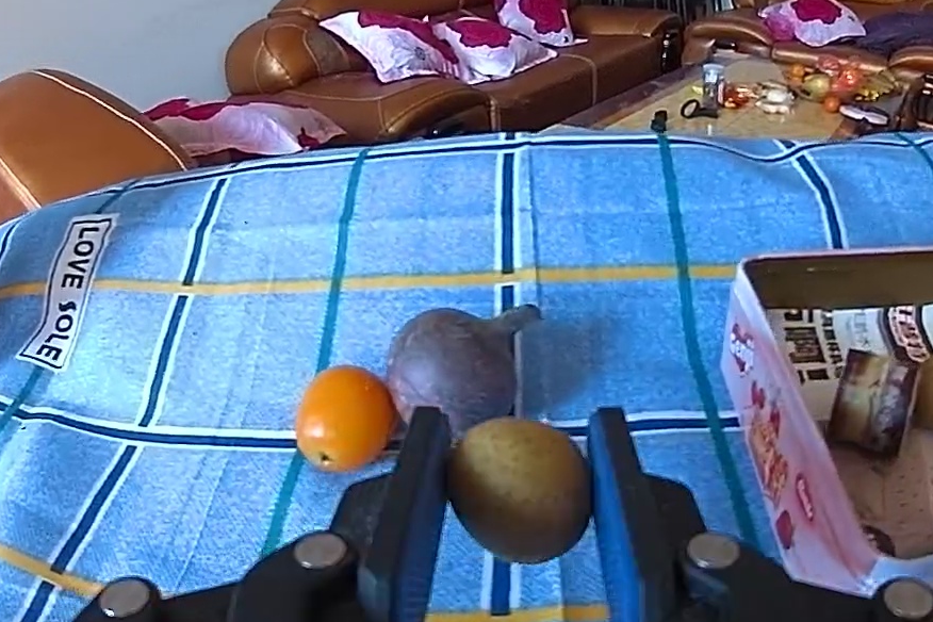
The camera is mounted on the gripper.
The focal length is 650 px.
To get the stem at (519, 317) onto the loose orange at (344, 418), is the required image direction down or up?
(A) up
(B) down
(B)
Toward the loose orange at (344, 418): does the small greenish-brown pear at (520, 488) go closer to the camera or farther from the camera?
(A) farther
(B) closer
(A)
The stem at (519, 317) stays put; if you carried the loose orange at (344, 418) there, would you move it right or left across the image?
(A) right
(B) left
(A)
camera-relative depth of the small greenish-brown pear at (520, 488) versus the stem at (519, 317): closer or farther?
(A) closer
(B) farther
(A)
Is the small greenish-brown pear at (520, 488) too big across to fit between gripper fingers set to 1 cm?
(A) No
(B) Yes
(B)
